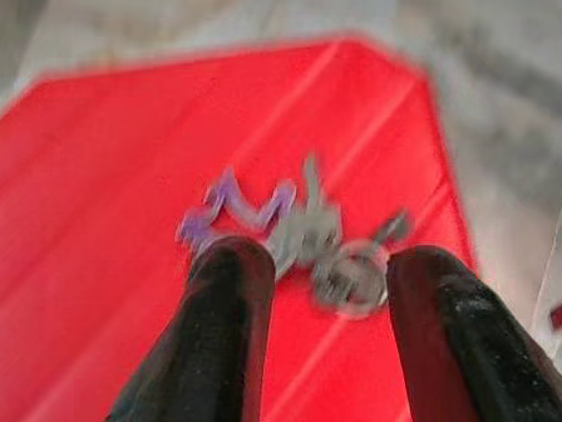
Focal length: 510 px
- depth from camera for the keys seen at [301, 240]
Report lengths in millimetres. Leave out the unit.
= 269
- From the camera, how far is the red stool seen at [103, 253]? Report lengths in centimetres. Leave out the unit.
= 28.1
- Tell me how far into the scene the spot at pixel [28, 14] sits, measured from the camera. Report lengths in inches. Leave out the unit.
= 36.1
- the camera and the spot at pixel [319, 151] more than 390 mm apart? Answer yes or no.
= No
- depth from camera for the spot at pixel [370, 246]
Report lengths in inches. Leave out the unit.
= 10.5
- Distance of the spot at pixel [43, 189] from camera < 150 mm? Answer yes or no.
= No
